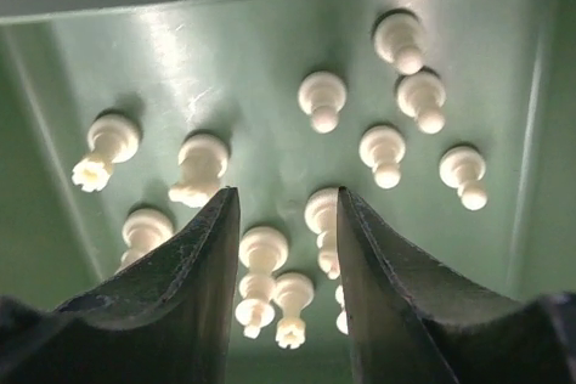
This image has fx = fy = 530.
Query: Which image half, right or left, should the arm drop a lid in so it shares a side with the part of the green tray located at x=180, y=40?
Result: Left
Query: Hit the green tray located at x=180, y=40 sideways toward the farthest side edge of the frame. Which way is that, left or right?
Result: Right
